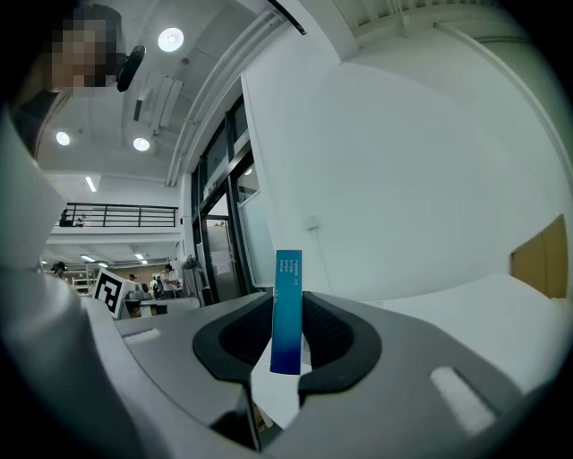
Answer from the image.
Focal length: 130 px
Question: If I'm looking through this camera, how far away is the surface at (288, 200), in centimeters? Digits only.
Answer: 100.4

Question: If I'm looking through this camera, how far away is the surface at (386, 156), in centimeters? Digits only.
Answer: 58.0

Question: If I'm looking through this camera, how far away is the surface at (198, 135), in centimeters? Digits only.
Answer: 311.6

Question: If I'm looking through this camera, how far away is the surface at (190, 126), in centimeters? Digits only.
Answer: 290.0

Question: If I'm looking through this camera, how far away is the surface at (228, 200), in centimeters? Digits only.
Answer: 208.5

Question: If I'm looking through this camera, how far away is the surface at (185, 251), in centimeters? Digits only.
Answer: 325.8

